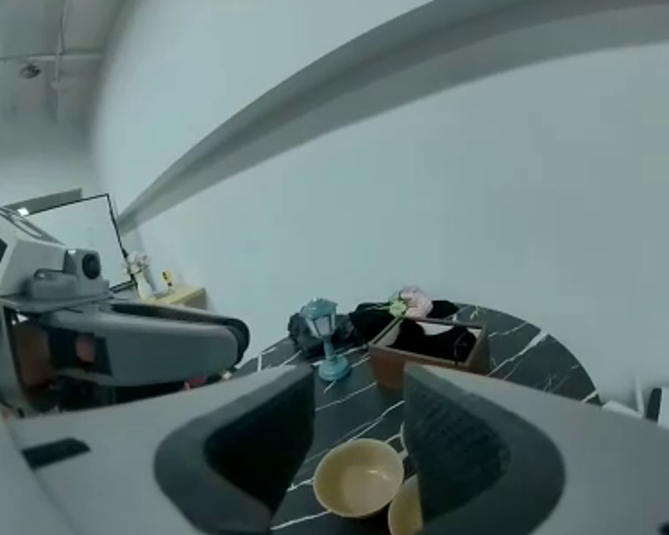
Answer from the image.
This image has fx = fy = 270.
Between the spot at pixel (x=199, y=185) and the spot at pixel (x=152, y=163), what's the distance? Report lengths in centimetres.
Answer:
about 34.3 cm
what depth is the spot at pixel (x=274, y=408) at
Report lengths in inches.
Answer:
about 3.4 in
